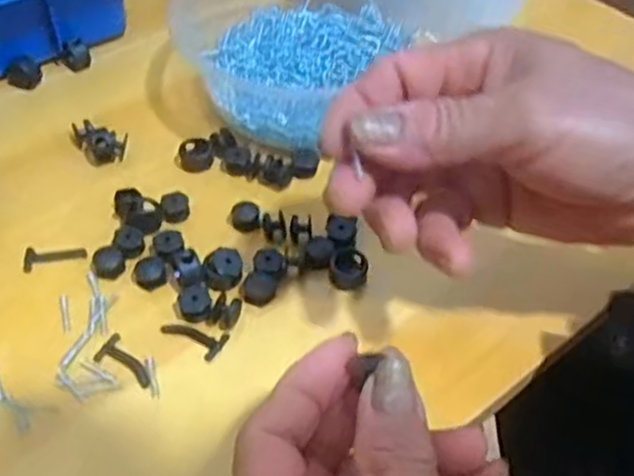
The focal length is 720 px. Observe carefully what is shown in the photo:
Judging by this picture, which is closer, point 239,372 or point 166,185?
point 239,372

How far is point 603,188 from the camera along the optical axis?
0.737 ft

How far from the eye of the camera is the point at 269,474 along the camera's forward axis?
7.81 inches

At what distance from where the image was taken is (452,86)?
0.25m

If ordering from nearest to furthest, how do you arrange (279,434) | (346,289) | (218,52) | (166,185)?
(279,434) < (346,289) < (166,185) < (218,52)

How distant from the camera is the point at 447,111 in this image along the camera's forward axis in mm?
230

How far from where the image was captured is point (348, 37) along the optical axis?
412 mm

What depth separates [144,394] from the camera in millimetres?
280

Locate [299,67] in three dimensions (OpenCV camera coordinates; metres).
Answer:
(-0.009, -0.093, 0.398)

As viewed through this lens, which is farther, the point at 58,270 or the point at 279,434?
the point at 58,270

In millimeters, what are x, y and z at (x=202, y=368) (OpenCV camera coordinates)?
(-46, 52, 289)

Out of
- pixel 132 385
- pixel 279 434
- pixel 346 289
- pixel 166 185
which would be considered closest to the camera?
pixel 279 434

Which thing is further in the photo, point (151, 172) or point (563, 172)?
point (151, 172)

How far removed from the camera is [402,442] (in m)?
0.20

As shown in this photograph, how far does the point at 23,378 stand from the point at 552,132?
0.21 meters

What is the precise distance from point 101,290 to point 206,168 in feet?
0.28

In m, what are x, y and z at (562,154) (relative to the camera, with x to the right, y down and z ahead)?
(0.074, -0.025, 0.220)

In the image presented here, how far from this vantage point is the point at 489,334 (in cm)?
30.4

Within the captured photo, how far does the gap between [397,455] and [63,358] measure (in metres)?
0.15

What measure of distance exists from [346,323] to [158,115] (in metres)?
0.17

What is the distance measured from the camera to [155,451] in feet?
0.87
